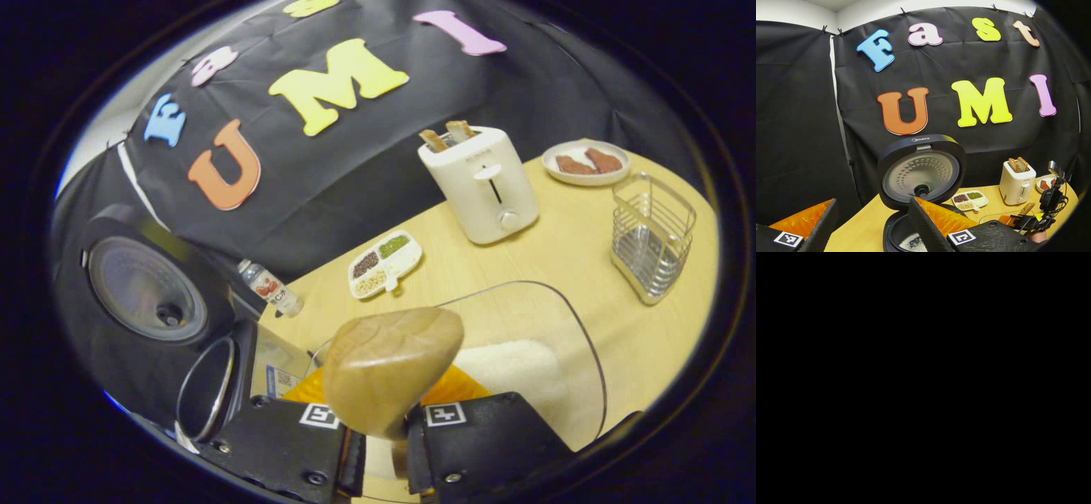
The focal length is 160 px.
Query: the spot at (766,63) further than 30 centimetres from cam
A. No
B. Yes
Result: B
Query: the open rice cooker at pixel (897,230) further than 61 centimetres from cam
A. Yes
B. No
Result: B
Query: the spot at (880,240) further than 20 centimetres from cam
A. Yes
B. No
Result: A
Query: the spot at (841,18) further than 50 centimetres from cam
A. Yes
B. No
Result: A
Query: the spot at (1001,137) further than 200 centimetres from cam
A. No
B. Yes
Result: A
